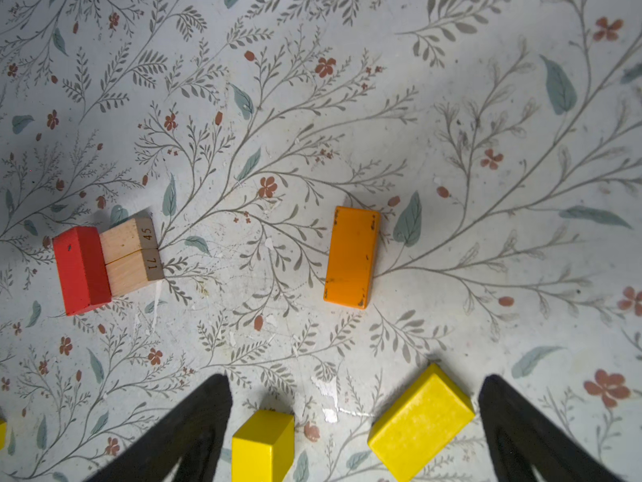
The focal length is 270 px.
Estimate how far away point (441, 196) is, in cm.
17.0
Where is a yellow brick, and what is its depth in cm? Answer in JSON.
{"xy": [420, 422], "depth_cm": 15.8}
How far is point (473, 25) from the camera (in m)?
0.17
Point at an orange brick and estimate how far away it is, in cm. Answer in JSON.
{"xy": [352, 258], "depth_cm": 16.9}
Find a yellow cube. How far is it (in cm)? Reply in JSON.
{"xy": [263, 445], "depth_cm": 16.7}
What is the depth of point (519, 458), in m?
0.08
